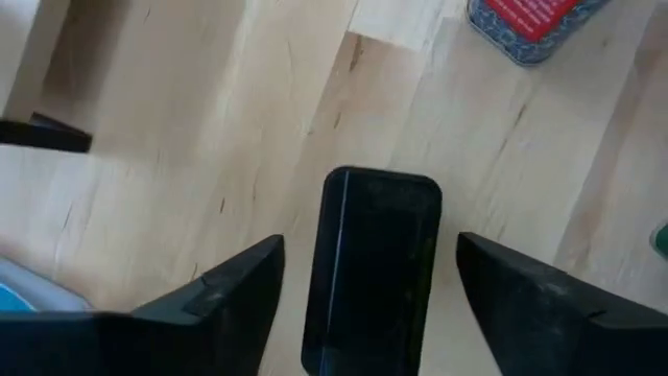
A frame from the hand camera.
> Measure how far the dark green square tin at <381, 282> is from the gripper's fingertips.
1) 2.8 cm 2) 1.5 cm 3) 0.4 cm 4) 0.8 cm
1)
